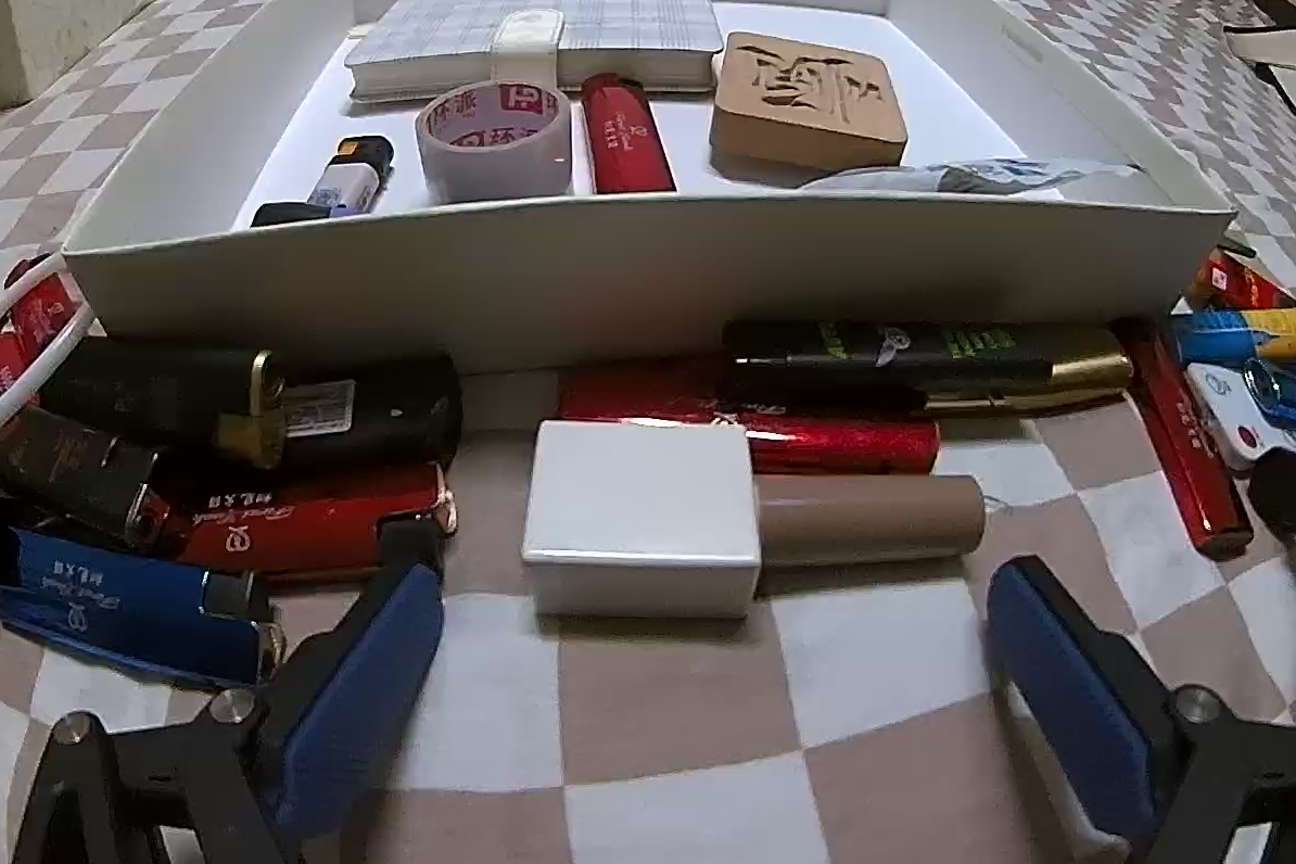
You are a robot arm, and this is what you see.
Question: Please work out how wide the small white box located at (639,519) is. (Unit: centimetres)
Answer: 3.8 cm

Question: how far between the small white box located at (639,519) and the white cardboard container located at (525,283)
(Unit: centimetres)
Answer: 5.2 cm

